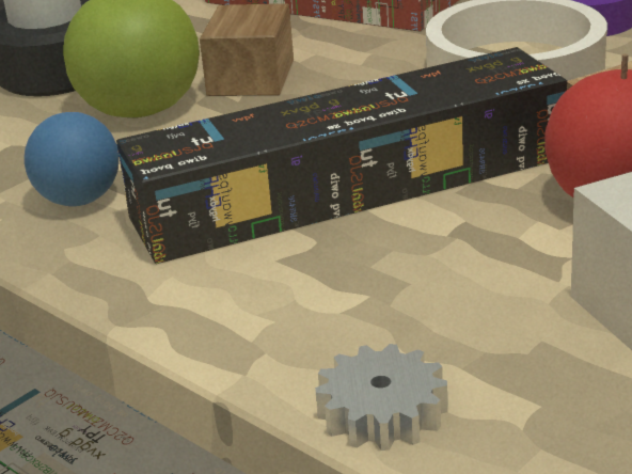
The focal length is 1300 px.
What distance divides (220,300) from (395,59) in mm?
246

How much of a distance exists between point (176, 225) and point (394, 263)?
91 millimetres

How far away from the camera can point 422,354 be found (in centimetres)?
45.7

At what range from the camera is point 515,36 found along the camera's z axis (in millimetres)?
722

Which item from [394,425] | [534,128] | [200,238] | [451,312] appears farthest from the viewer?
[534,128]

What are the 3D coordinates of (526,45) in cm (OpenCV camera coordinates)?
(11.5, -10.5, 71.8)

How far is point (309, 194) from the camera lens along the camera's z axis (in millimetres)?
557

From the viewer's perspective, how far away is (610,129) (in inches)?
20.49

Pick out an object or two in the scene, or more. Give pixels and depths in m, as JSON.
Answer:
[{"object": "box", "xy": [336, 152], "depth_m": 0.552}, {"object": "gear", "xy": [381, 396], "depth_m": 0.438}, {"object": "ball", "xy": [72, 159], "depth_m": 0.568}, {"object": "block", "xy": [247, 50], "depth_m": 0.674}]

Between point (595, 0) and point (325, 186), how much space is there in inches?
9.51

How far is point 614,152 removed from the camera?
20.50 inches

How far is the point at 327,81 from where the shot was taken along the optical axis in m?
0.696

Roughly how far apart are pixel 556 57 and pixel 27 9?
0.279 m

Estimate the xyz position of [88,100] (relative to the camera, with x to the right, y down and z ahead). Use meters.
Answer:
(-0.116, -0.069, 0.658)

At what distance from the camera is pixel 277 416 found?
1.480 feet

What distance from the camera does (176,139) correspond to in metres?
0.555

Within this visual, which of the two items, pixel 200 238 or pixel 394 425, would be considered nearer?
pixel 394 425
